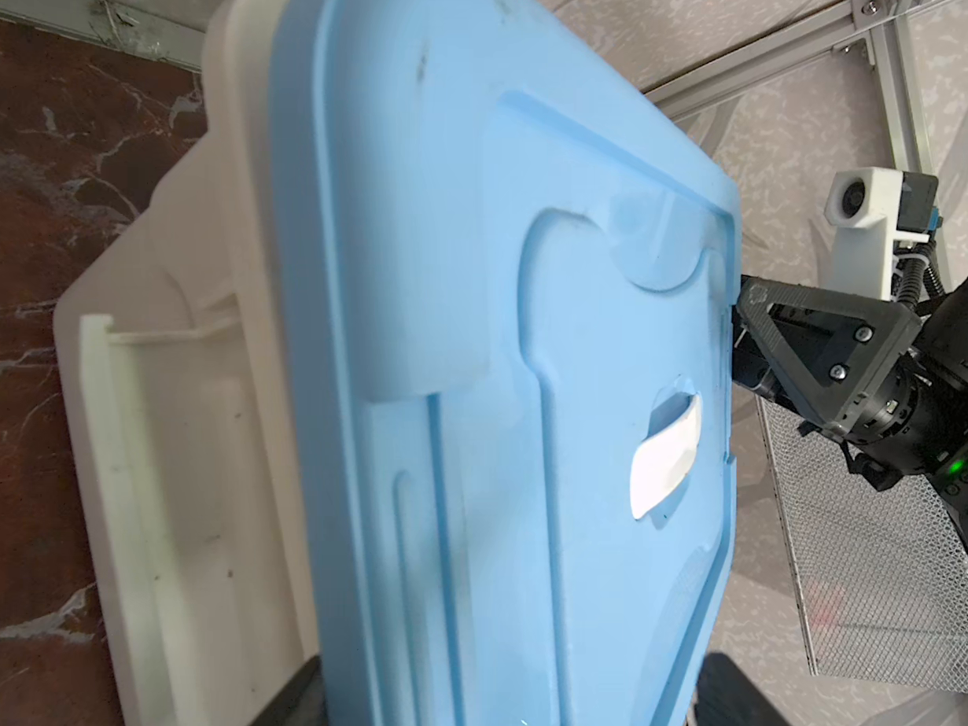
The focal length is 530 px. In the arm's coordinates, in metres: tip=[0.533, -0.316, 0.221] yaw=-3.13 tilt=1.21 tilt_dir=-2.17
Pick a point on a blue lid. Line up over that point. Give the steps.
Blue lid: pixel (509, 221)
Spot straight below the gripper: (471, 685)
Offset right in the picture: about -0.021 m, ignoring height (the point only appears right of the landing spot because of the viewpoint)
Offset up in the picture: about 0.075 m
Picture right, in the arm's axes = (cos(yaw), sin(yaw)) = (cos(-3.13), sin(-3.13)) = (-1.000, -0.012)
Picture up, in the arm's axes = (-sin(yaw), cos(yaw)) = (0.012, -1.000)
Move = offset right * picture right + offset up * picture up = -0.021 * (-1.000, -0.012) + 0.075 * (0.012, -1.000) = (0.022, -0.075) m
Target = tip + move = (0.533, -0.316) + (0.022, -0.075) = (0.555, -0.391) m
Distance to move = sqrt(0.022^2 + (-0.075)^2) = 0.078 m
Already lined up (within 0.02 m)? 0.078 >= 0.02, so no
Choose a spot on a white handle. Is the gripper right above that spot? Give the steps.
White handle: pixel (667, 454)
Spot straight below the gripper: (471, 685)
Offset right in the picture: about 0.108 m
Offset up in the picture: about 0.066 m
Picture right, in the arm's axes = (cos(yaw), sin(yaw)) = (cos(-3.13), sin(-3.13)) = (-1.000, -0.012)
Picture up, in the arm's axes = (-sin(yaw), cos(yaw)) = (0.012, -1.000)
Move = offset right * picture right + offset up * picture up = 0.108 * (-1.000, -0.012) + 0.066 * (0.012, -1.000) = (-0.107, -0.067) m
Target = tip + move = (0.533, -0.316) + (-0.107, -0.067) = (0.426, -0.383) m
Distance to move = sqrt((-0.107)^2 + (-0.067)^2) = 0.126 m
Lined up (within 0.02 m)? 0.126 >= 0.02, so no
